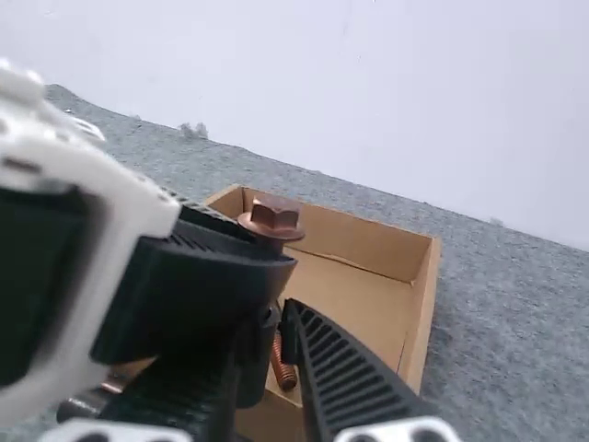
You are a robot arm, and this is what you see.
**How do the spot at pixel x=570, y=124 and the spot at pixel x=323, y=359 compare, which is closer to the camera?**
That would be the spot at pixel x=323, y=359.

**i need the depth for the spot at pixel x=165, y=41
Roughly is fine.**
The camera is 50 centimetres from the spot at pixel x=165, y=41.

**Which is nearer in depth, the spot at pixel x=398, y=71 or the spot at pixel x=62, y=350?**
Going with the spot at pixel x=62, y=350.

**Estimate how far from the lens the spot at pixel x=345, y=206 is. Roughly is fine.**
40 centimetres or so.

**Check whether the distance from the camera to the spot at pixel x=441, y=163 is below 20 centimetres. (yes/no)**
No

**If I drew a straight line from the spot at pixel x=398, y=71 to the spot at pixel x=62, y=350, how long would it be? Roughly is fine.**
Around 40 centimetres, point to point.

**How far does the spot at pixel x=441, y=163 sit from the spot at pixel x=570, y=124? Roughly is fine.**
Best guess: 11 centimetres.

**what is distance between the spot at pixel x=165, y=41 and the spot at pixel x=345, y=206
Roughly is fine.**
Around 31 centimetres, point to point.

